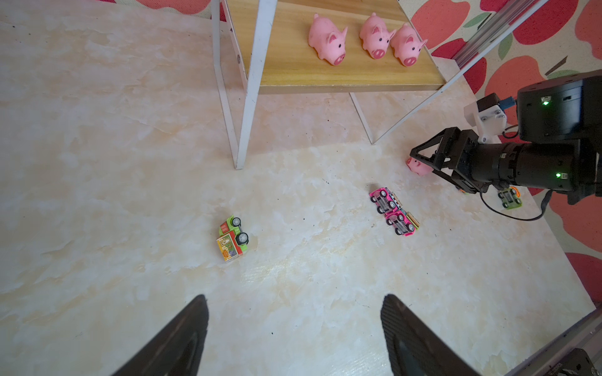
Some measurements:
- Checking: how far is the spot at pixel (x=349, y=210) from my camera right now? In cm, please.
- It's about 36.9cm away.
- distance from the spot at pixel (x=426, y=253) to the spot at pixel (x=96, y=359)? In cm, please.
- It's about 47.5cm.
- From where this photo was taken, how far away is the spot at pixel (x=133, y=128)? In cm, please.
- It's roughly 30.8cm from the lens.
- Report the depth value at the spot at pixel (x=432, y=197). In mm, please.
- Approximately 442mm.
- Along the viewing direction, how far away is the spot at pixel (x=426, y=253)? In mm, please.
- Close to 384mm.
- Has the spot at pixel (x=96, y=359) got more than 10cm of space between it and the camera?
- Yes.
